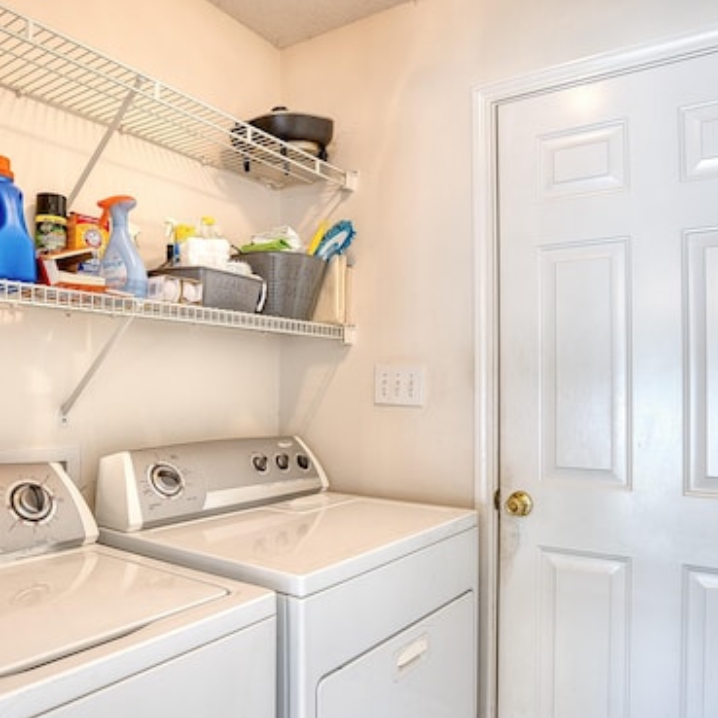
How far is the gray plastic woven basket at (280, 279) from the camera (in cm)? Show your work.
Edges: (242, 260), (325, 260)
True span ≈ 24.4 cm
Span in pixels = 325 − 242 = 83 px
Focal length ≈ 650 px
Distance = focal length × true span / span in pixels = 650 × 24.4 / 83 = 191.1 cm
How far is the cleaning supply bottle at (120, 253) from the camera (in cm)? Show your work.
Edges: (122, 195), (124, 293)
True span ≈ 22.2 cm
Span in pixels = √((124 − 122)² + (293 − 195)²) = 98 px
Distance = focal length × true span / span in pixels = 650 × 22.2 / 98 = 147.2 cm
